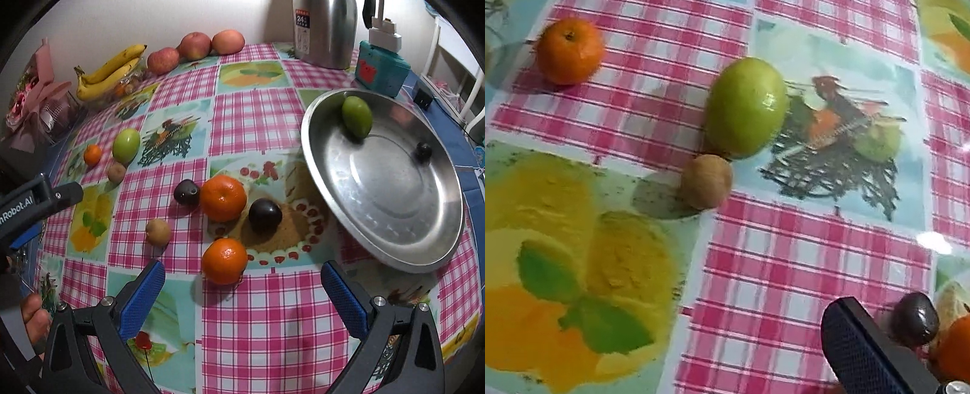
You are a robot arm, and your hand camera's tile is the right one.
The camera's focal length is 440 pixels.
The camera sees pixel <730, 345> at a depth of 18.5 cm.
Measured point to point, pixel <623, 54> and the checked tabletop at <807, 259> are 14.8 cm apart.
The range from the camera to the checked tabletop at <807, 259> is 20.8 cm.
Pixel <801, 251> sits 20.8 cm from the camera.
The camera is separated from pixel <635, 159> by 20.9 cm.
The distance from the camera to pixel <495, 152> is 19.3 cm.
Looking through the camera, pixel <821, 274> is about 20.6 cm away.
